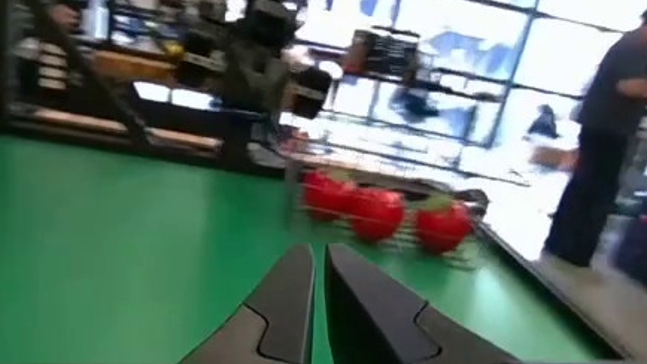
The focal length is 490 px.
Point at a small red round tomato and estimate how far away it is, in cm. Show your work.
Pixel: (442, 221)
Edge pixels: (418, 235), (469, 220)
Size in pixels = √((469 − 418)² + (235 − 220)²) = 53 px
Actual size ≈ 6.7 cm
Distance from the camera = focal length × actual size / size in pixels = 490 × 6.7 / 53 = 61.9 cm
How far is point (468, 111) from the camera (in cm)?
416.5
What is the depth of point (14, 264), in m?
0.421
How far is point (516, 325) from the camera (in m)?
0.486
